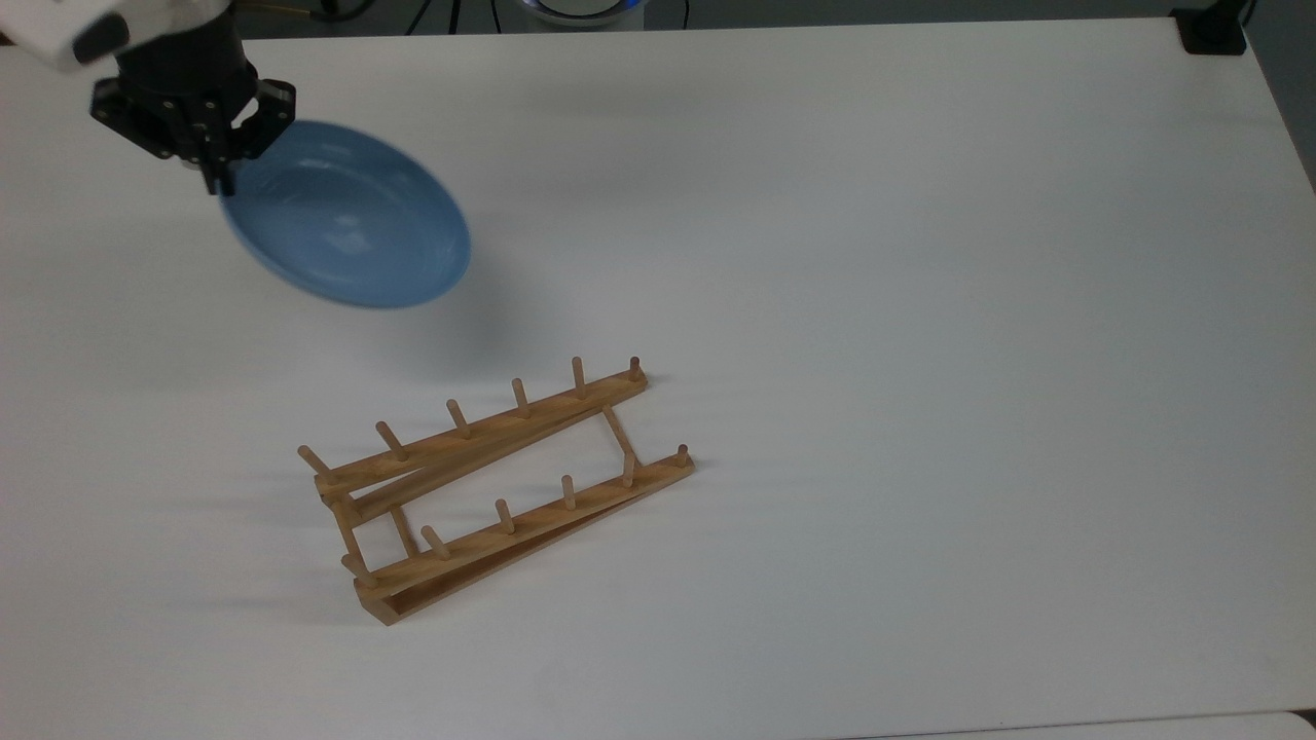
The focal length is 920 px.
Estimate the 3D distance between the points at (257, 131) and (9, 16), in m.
0.173
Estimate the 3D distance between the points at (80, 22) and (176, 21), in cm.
5.1
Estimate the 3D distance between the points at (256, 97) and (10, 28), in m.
0.157
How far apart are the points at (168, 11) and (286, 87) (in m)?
0.128
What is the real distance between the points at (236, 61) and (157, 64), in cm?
4.9
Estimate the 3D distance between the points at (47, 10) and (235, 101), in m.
0.140
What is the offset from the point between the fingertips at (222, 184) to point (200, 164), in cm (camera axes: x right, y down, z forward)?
0.2, -0.7, -3.6
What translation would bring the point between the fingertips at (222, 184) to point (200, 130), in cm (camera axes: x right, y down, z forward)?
0.4, -3.0, -4.1
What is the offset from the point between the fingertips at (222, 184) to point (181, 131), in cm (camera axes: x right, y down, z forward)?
0.8, -2.1, -7.5
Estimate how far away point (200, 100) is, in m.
0.603
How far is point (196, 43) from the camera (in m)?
0.539
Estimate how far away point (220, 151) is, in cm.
64.5
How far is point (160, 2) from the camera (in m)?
0.496
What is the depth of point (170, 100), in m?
0.591
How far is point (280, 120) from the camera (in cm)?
62.9
